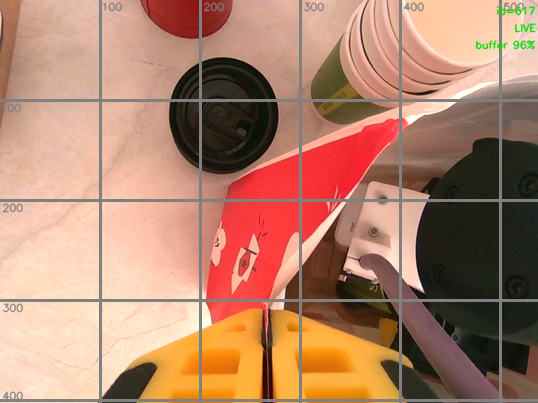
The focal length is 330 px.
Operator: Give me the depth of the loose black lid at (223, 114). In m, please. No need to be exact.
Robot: approximately 0.28 meters
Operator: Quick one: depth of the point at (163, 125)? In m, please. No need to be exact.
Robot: approximately 0.31 meters
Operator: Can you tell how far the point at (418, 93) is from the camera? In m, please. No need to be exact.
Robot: approximately 0.23 meters
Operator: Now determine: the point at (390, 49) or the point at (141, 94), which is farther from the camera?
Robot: the point at (141, 94)
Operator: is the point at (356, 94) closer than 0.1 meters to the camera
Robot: no
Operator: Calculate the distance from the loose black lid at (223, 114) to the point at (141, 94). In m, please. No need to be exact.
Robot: approximately 0.09 meters
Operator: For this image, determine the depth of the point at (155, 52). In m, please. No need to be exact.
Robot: approximately 0.32 meters
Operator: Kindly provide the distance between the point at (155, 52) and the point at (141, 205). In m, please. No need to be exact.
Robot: approximately 0.15 meters
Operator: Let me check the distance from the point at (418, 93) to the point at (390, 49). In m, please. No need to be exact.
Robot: approximately 0.05 meters
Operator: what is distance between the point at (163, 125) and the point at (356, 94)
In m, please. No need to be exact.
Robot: approximately 0.18 meters
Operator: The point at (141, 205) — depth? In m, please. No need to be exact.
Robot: approximately 0.31 meters
